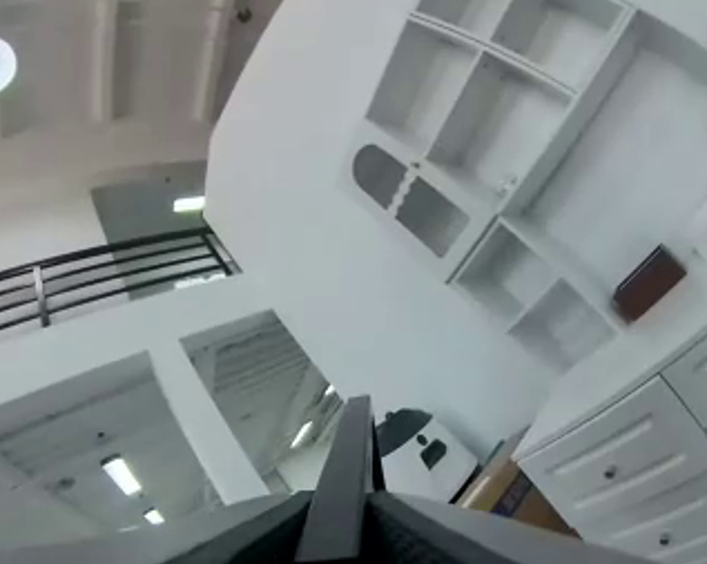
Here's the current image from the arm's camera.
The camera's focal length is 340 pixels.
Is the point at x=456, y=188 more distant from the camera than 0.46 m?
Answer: Yes.
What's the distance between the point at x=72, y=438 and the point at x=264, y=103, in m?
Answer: 3.075 m.
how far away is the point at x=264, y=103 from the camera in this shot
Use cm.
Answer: 211.9 cm.
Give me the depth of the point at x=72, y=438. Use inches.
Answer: 85.0 in.
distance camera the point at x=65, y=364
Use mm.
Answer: 1690 mm.
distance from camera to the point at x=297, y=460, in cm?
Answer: 694.5 cm.
